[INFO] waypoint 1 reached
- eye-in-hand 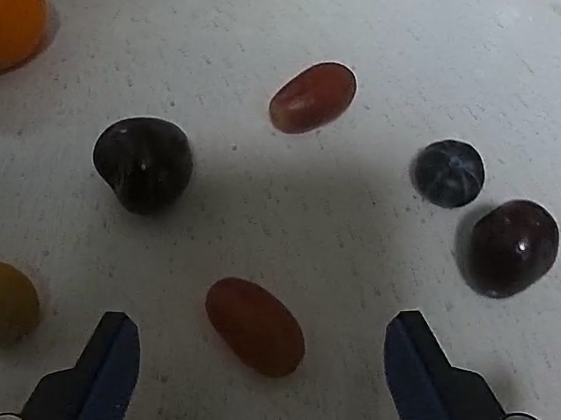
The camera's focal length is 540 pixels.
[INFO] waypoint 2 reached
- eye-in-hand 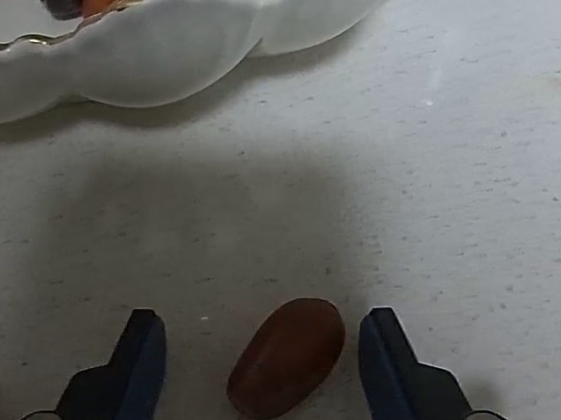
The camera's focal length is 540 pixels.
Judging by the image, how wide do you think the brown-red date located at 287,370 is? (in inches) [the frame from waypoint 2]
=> 0.7
